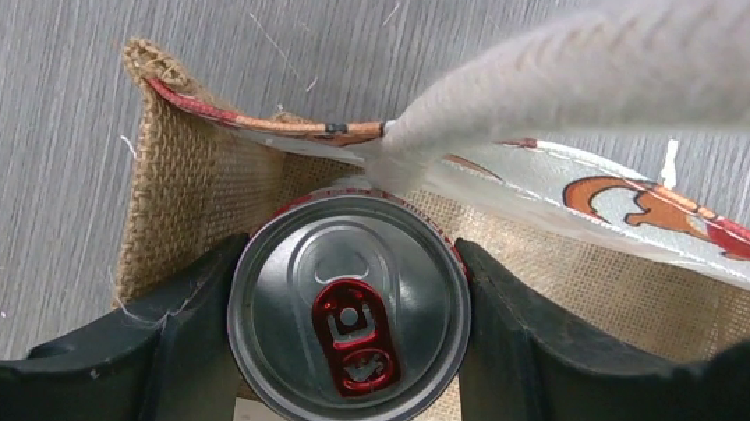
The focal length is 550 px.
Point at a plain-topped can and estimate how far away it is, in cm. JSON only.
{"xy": [350, 297], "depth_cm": 11.0}
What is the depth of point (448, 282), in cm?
11.3
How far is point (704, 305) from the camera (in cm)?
24.3
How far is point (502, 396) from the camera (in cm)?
9.2
